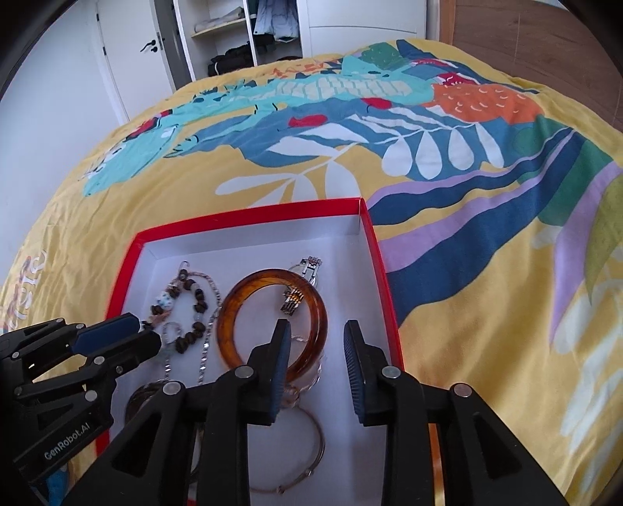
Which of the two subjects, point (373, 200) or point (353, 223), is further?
point (373, 200)

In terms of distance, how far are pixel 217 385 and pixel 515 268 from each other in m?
0.212

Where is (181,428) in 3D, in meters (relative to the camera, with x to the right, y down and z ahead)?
(-0.042, 0.050, 0.053)

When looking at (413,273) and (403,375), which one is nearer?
(403,375)

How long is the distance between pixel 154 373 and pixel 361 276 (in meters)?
0.177

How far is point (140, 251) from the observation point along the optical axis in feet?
0.588

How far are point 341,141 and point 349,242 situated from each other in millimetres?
152

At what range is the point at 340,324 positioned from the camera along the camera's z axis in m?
0.155

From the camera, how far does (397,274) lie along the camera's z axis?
168 millimetres

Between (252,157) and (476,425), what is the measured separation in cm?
31.4

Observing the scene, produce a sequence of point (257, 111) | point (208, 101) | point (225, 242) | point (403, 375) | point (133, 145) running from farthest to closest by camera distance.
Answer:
point (208, 101)
point (133, 145)
point (257, 111)
point (225, 242)
point (403, 375)

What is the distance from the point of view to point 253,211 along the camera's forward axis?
0.568 ft

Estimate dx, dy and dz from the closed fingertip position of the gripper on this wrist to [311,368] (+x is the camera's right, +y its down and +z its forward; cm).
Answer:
(-0.4, 2.6, 0.9)

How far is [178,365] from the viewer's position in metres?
0.145

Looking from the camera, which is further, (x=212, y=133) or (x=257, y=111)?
(x=257, y=111)

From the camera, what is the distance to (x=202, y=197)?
0.241 meters

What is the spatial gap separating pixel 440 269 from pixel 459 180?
0.402 ft

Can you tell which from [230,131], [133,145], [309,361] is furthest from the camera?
[133,145]

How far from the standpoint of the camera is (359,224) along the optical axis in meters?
0.179

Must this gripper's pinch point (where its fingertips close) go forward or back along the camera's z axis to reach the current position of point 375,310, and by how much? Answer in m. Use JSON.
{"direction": "forward", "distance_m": 0.027}

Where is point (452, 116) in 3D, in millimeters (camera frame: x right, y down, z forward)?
(229, -253, 301)

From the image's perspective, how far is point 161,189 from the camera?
0.269 meters

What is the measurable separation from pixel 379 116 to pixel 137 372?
44.0 centimetres

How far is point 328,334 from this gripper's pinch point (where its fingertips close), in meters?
0.025

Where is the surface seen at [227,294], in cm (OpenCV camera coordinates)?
(-6.9, 2.1, 17.5)

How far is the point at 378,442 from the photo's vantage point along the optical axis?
109 mm

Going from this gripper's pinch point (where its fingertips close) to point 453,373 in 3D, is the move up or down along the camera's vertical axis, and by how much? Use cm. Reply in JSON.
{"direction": "down", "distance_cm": 2.8}
